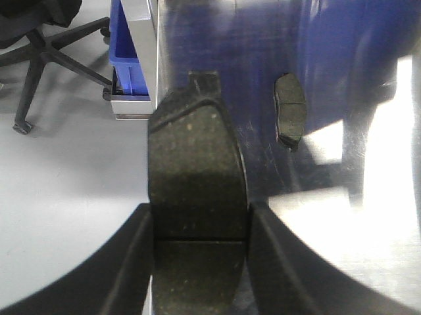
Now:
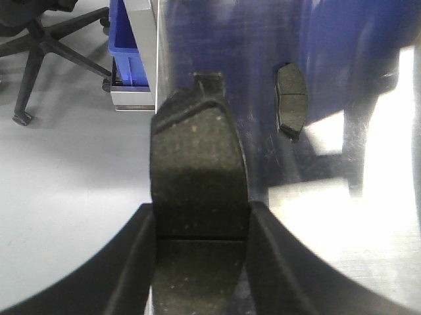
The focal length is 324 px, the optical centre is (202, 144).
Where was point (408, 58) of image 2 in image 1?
[406, 68]
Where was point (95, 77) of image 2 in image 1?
[96, 86]
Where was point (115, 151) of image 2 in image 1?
[115, 159]
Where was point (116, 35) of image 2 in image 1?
[117, 45]
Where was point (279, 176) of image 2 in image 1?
[279, 185]
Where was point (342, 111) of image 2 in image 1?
[341, 121]
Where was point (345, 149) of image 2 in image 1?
[344, 159]
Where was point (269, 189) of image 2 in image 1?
[268, 198]
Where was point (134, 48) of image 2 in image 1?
[134, 57]
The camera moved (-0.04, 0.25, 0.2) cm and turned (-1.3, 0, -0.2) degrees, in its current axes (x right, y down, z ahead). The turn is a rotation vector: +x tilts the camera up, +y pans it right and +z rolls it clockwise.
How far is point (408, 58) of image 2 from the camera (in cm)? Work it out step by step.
Same point in image 1: (406, 68)
Lens distortion: small
With the camera's turn undone = (406, 68) rotated by (1.3, 0, 0.2) degrees = (407, 61)
Shift in y = 61 − 58 = 3 px, too small to triangulate
Depth ≈ 44.0 cm
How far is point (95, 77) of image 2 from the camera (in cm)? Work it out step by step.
Same point in image 1: (96, 86)
Lens distortion: small
With the camera's turn undone = (96, 86) rotated by (1.3, 0, 0.2) degrees = (96, 78)
Shift in x = 96 − 95 = 1 px, too small to triangulate
Depth ≈ 137.9 cm
